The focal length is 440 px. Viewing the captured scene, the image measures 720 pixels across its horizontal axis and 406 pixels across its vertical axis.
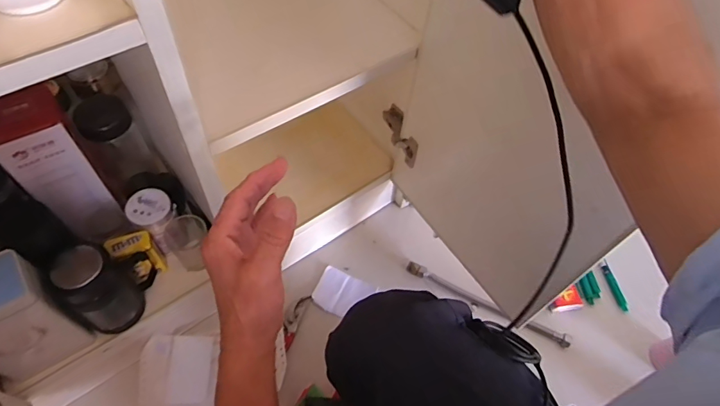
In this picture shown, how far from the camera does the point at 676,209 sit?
11.60 inches

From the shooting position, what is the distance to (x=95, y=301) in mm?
576

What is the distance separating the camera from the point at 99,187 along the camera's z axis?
62.4 cm

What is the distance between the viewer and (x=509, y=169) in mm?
634

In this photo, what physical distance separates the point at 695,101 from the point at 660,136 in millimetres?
29

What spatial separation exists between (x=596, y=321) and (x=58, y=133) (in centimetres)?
90.3

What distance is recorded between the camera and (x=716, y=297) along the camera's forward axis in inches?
8.80

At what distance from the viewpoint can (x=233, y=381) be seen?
1.097ft

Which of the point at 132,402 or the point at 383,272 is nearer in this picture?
the point at 132,402

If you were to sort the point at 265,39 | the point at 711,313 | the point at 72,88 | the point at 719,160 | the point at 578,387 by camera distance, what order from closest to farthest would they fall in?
the point at 711,313 < the point at 719,160 < the point at 265,39 < the point at 72,88 < the point at 578,387

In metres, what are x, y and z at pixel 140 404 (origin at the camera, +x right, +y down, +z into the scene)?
(-0.337, 0.308, 0.680)

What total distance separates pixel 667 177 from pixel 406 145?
0.466 m

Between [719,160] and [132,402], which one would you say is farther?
[132,402]

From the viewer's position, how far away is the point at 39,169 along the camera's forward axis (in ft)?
1.827

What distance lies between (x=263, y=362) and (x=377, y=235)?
1.764ft

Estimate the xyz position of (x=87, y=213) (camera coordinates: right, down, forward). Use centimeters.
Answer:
(-38.4, 1.5, 62.6)

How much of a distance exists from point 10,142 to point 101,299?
21.6 centimetres

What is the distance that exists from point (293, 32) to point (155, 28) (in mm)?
269

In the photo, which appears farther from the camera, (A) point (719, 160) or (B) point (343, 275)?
(B) point (343, 275)

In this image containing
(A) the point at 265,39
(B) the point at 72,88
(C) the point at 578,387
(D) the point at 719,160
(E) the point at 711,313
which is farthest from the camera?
(C) the point at 578,387

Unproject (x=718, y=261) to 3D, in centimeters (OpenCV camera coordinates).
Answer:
(17.8, 2.9, 22.0)

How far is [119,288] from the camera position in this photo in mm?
605

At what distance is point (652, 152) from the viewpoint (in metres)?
0.294
